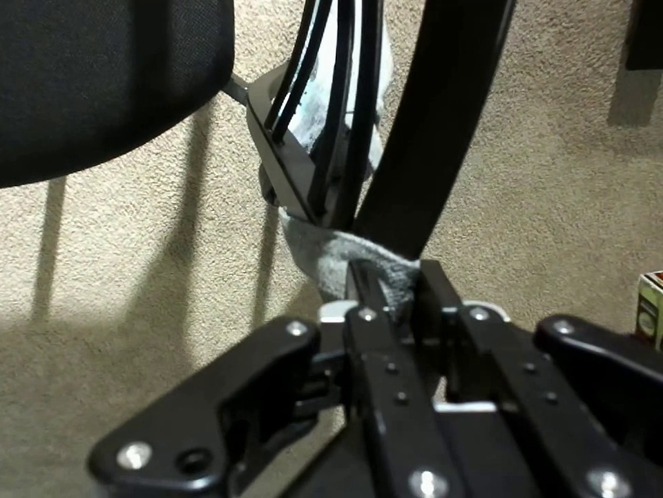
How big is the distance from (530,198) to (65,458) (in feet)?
4.482

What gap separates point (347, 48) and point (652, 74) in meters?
1.011

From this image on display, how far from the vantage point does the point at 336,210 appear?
0.748ft

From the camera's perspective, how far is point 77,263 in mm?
1110

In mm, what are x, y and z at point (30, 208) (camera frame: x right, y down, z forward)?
(-640, -86, 1048)

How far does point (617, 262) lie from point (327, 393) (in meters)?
1.266

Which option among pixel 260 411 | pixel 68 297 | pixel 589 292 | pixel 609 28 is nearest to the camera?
pixel 260 411

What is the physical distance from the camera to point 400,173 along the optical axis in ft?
0.582

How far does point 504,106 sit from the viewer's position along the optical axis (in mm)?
1033

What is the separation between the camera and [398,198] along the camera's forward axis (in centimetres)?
17.7

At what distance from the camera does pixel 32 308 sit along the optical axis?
114.9cm

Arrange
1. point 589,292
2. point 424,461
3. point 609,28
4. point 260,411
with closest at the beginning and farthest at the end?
point 424,461, point 260,411, point 609,28, point 589,292

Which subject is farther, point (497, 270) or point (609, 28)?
point (497, 270)

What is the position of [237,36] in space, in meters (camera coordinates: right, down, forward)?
(-0.177, -0.399, 0.945)

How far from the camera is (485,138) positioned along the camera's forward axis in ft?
3.475

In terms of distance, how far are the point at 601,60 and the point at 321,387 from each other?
1099 mm

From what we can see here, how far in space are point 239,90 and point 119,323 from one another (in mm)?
798

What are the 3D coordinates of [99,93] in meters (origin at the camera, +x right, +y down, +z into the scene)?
(-0.240, -0.161, 0.514)

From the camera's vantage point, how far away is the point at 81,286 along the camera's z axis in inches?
44.74

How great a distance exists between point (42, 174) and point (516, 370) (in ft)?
1.991

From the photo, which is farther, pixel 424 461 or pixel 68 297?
pixel 68 297

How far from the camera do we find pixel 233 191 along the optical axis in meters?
1.067

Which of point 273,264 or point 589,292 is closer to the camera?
point 273,264
